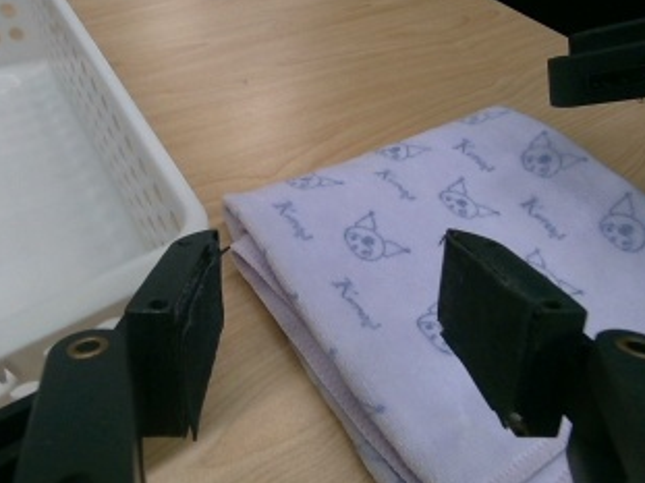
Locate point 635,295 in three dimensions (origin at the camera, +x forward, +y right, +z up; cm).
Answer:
(21.2, 13.9, -2.4)

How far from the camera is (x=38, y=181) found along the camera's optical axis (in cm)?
23.6

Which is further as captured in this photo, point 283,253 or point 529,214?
point 529,214

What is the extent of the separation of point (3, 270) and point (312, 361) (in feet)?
0.495

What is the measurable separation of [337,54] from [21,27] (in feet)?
0.753

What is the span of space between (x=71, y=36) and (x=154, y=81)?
0.386 feet

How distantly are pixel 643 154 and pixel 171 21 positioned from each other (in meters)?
0.374

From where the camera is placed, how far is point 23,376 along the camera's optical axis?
0.342 feet

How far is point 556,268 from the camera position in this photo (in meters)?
0.217

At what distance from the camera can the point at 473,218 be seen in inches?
9.03

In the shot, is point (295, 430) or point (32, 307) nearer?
point (32, 307)

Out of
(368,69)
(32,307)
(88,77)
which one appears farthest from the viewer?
(368,69)

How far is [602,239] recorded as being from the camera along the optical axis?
0.230 m

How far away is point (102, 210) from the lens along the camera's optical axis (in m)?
0.230

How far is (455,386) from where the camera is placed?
172mm

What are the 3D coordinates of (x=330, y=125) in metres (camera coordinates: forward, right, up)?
(0.304, 0.005, 0.078)

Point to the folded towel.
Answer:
(511,239)

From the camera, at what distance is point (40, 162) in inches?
9.64
